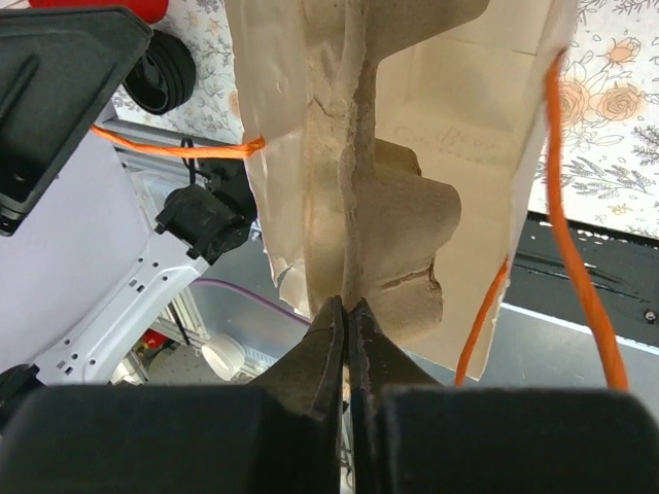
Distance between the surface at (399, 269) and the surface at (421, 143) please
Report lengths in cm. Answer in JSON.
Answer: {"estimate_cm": 16.4}
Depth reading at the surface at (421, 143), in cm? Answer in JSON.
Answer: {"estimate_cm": 29.2}
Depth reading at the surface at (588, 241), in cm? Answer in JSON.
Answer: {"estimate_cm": 41.7}
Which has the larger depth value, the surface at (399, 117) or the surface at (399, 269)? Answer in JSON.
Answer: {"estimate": "surface at (399, 117)"}
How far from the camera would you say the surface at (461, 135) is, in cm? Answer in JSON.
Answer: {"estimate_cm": 29.0}
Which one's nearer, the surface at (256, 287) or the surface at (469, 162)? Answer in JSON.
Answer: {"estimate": "surface at (469, 162)"}
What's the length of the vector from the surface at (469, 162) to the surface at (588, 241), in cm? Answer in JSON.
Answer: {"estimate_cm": 20.6}
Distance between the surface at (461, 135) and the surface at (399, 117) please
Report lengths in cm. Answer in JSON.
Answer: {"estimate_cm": 4.3}
